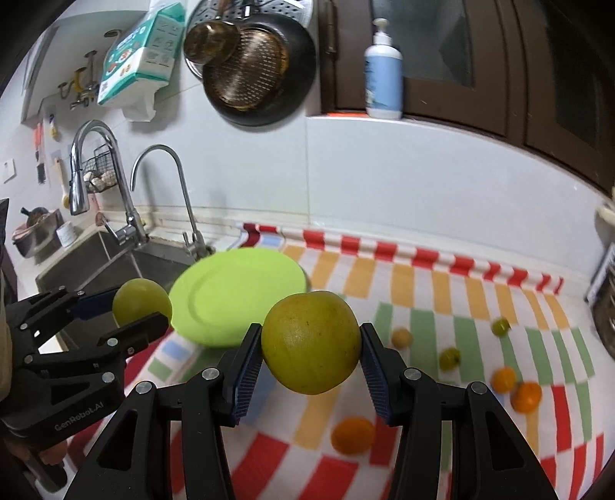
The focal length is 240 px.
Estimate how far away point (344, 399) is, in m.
0.22
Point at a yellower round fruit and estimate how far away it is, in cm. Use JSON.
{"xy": [310, 337], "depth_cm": 9.1}
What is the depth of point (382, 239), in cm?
40.9
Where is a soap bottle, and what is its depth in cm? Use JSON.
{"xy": [387, 94], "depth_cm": 28.8}
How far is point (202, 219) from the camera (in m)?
0.54
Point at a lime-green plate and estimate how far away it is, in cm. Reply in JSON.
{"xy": [229, 290], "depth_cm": 36.2}
